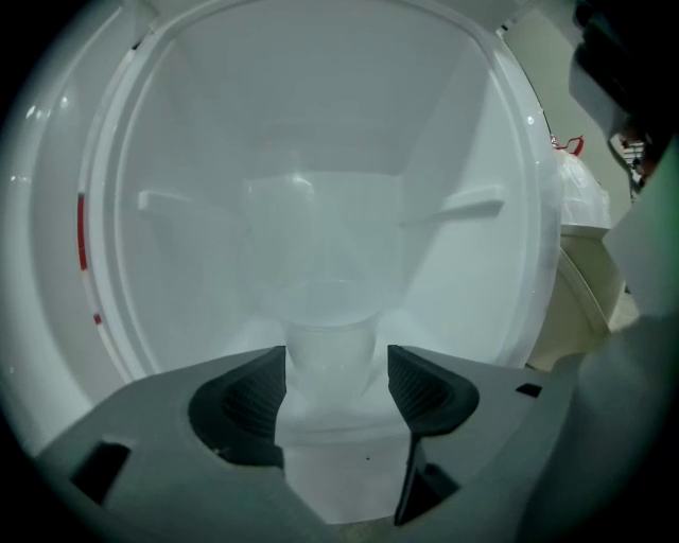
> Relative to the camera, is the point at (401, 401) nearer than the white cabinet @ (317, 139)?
yes
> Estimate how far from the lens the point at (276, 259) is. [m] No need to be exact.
It's 0.19 metres away.
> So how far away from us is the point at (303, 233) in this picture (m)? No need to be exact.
Somewhere near 0.19 metres.
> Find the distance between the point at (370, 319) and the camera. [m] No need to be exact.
0.21 metres.
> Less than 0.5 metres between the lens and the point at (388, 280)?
yes
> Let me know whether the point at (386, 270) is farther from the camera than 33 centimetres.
no
